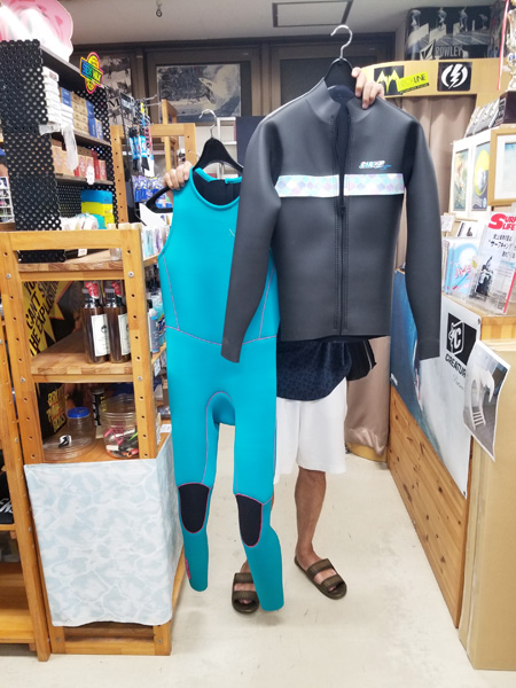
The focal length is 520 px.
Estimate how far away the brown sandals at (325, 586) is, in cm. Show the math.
Endpoints: (295, 557), (330, 599)
Actual span ≈ 23.1 cm
Span in the image = sqrt((330 - 295)^2 + (599 - 557)^2) = 55 px
Distance = focal length * actual span / span in the image = 520 * 23.1 / 55 = 218.4 cm
